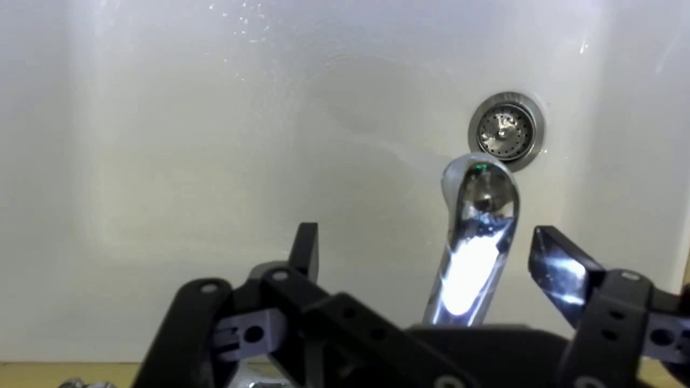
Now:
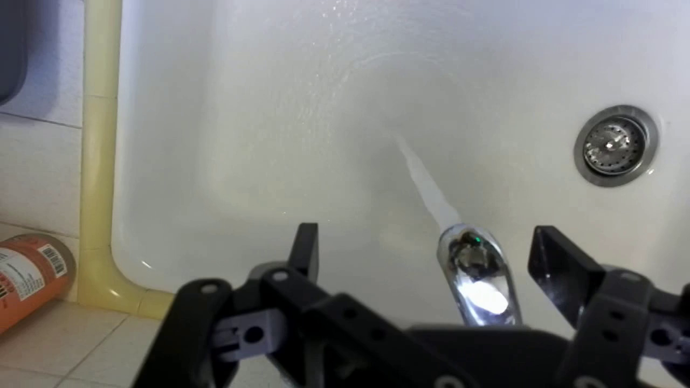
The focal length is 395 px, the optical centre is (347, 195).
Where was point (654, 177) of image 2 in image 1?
[549, 156]
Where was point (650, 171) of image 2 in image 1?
[544, 151]
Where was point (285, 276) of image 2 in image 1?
on the gripper
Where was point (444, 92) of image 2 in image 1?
[332, 103]
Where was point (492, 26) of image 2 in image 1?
[365, 33]
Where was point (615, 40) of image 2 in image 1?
[482, 32]
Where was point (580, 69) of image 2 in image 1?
[457, 64]
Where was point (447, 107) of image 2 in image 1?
[338, 117]
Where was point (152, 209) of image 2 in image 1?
[12, 272]
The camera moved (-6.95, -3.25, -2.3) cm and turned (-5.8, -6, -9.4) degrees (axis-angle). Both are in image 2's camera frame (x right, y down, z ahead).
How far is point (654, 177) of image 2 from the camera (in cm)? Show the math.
Same point in image 1: (549, 156)
Lens distortion: small
With the camera's turn undone = (549, 156) rotated by (5.8, 6, 9.4) degrees = (614, 151)
Parallax in x = 614 - 654 = -40 px
Pixels from centre = 614 - 347 = 267 px
Depth = (focal length × move right - pixels from centre × move ahead) / parallax = (395 × (-6.95) - 267 × (-2.3)) / (-40) = (-2745.25 - (-614.1)) / (-40) = -2131.15 / (-40) = 53.3 cm
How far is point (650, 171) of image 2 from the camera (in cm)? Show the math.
Same point in image 1: (544, 151)
Lens distortion: small
With the camera's turn undone = (544, 151) rotated by (5.8, 6, 9.4) degrees = (610, 145)
Parallax in x = 610 - 650 = -40 px
Pixels from centre = 610 - 347 = 263 px
Depth = (focal length × move right - pixels from centre × move ahead) / parallax = (395 × (-6.95) - 263 × (-2.3)) / (-40) = (-2745.25 - (-604.9)) / (-40) = -2140.35 / (-40) = 53.5 cm
